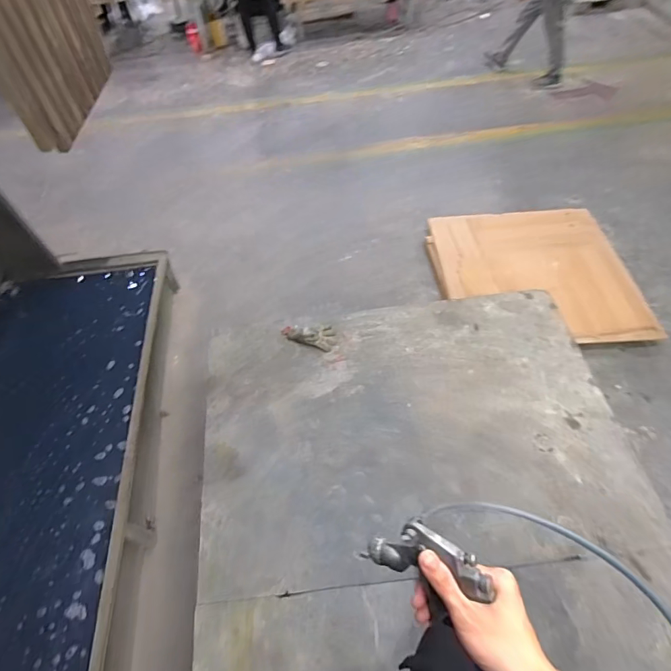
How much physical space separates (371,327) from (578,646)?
3.973ft

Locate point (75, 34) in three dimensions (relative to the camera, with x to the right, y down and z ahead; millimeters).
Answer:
(-845, -976, 1292)

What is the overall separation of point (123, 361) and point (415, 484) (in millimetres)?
1543

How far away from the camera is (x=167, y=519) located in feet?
6.518

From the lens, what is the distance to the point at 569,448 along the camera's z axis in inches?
58.97

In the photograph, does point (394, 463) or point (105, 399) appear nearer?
point (394, 463)

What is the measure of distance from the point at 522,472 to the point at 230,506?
0.998 meters

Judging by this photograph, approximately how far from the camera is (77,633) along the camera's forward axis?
1.432 m

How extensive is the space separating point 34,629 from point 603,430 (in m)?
2.195

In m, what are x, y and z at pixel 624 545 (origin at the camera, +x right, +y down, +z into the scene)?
(0.900, 0.657, 1.338)

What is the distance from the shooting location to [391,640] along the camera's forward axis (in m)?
1.181

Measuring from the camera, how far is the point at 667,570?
4.261 ft

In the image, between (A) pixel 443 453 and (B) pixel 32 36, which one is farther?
(A) pixel 443 453

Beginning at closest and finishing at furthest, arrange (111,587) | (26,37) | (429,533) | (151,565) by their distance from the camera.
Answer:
(429,533) → (26,37) → (111,587) → (151,565)

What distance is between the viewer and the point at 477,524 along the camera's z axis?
4.290 feet

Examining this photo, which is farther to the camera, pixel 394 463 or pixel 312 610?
pixel 394 463

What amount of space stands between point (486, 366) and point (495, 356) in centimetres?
5.4

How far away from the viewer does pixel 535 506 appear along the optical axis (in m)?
1.374

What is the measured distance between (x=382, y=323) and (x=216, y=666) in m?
1.304

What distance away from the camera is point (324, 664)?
1167mm

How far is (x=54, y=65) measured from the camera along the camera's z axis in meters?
1.186

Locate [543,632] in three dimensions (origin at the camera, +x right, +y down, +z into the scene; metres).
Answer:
(0.590, 0.850, 1.209)

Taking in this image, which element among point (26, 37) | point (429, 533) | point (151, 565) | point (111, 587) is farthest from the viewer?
point (151, 565)
